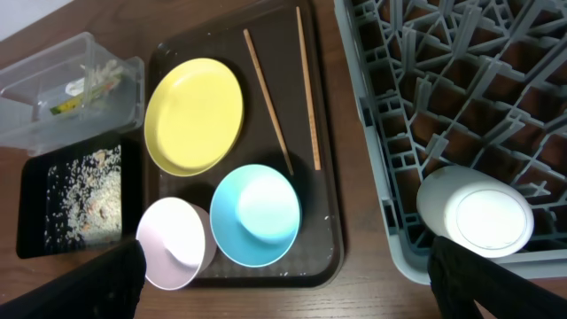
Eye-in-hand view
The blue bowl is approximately 4.4 inches in width.
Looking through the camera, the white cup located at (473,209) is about 8.2 inches away.
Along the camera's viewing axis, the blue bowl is 15.1 inches out.
